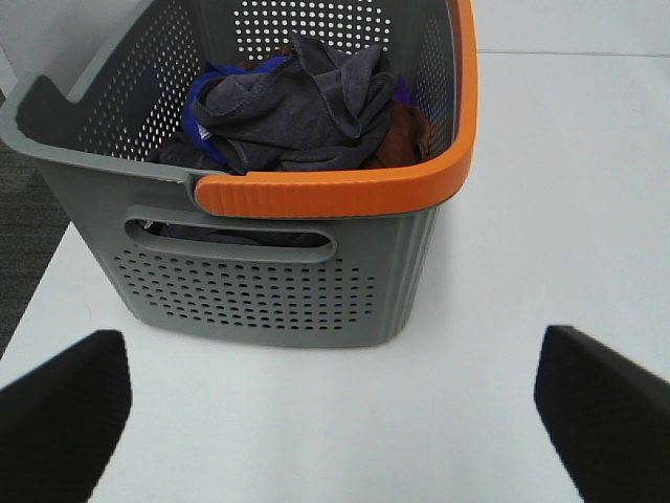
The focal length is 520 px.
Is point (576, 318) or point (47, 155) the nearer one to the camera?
point (47, 155)

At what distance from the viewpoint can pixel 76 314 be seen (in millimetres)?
428

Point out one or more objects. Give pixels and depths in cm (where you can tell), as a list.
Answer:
- rust-brown cloth (403,137): 45.1 cm
- towel (305,105): 40.4 cm
- blue cloth (191,123)

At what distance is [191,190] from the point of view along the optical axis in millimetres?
256

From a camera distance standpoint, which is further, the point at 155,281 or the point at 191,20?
the point at 191,20

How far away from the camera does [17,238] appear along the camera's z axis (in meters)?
1.366

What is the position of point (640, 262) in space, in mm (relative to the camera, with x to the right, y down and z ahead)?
(273, 30, 464)

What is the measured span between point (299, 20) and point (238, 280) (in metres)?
0.356

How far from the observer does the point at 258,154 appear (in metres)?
0.413

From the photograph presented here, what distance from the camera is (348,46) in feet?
1.909

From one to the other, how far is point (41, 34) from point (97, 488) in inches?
18.46

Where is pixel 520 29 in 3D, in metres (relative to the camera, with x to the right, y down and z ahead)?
(0.270, -0.286, 0.751)

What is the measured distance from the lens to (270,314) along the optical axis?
14.21 inches

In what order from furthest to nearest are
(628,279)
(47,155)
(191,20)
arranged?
1. (191,20)
2. (628,279)
3. (47,155)

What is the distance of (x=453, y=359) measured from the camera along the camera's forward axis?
15.75 inches

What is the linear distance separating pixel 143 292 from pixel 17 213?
1.288m

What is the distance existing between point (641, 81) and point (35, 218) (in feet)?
4.666

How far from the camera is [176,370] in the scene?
394mm
